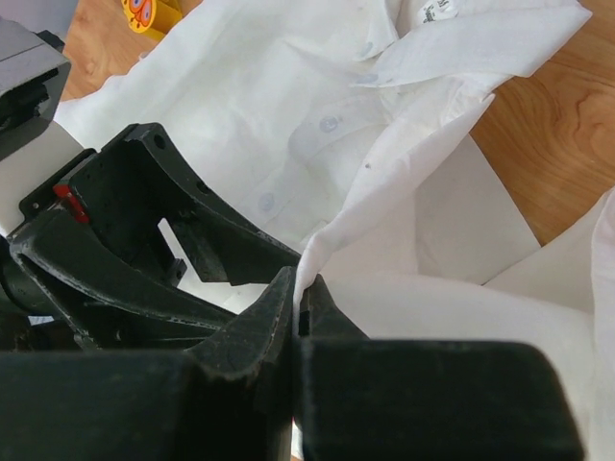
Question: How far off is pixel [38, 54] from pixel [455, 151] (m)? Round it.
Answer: 0.23 m.

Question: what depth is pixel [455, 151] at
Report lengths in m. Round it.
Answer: 0.27 m.

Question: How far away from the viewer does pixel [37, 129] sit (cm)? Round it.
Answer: 17 cm.

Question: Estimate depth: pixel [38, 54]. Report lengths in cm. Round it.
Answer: 15 cm.

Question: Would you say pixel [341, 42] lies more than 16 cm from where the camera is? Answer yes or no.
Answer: Yes.

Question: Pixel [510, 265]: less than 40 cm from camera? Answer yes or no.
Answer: Yes.

